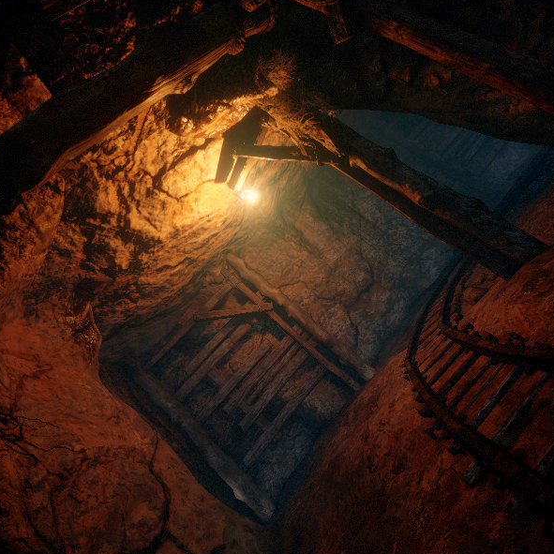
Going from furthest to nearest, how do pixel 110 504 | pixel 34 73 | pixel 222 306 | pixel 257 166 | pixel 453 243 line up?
1. pixel 222 306
2. pixel 257 166
3. pixel 453 243
4. pixel 110 504
5. pixel 34 73

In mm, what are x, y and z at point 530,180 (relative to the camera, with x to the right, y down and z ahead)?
(5385, -2058, 6415)

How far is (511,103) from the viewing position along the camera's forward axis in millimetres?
2886

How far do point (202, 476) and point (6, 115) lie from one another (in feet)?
20.7

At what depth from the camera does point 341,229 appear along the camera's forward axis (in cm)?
899

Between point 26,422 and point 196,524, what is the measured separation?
7.81 ft

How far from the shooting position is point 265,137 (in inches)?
209

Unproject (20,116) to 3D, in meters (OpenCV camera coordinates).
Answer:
(-2.28, -1.42, 2.63)

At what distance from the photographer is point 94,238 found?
4143 mm

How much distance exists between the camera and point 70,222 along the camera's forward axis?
3.78 meters

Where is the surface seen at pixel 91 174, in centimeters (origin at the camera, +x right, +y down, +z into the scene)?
(-224, -123, 358)

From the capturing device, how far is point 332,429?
6058mm

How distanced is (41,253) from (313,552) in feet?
15.2

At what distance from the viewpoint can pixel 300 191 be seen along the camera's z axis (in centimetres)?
810

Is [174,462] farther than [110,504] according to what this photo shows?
Yes

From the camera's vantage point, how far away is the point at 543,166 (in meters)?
6.47

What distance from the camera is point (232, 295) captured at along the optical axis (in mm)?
7948

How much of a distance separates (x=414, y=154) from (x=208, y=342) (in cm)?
883

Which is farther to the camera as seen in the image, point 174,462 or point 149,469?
point 174,462

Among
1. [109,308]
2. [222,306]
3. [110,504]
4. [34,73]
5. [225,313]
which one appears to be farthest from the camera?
[222,306]

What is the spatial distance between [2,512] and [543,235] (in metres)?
5.99

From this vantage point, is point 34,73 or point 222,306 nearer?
point 34,73

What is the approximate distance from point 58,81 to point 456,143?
35.9ft
